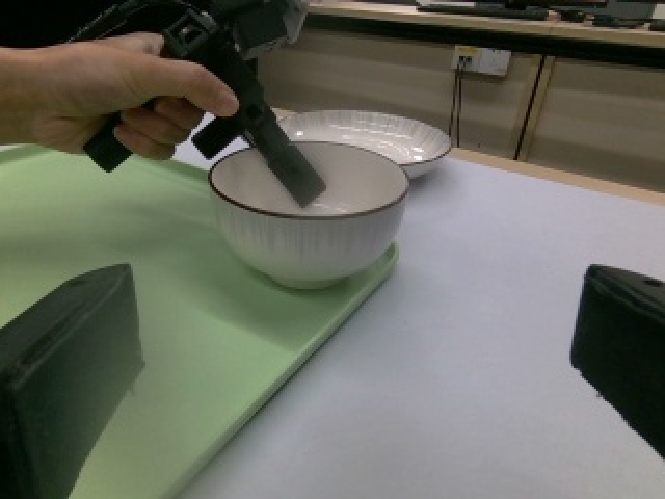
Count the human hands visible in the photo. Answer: There is one human hand visible.
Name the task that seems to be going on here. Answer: Moving a bowl with a hand-held gripper
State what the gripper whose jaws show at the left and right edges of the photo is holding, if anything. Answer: That gripper isn't holding anything; its jaws are open and empty.
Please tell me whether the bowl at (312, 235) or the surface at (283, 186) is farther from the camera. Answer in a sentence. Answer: Between the bowl at (312, 235) and the surface at (283, 186), the one lying at greater depth is the surface at (283, 186).
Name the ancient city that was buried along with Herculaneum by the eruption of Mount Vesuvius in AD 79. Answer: Pompeii
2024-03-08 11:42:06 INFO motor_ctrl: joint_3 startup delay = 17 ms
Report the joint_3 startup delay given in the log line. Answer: The joint_3 startup delay is 17 ms.
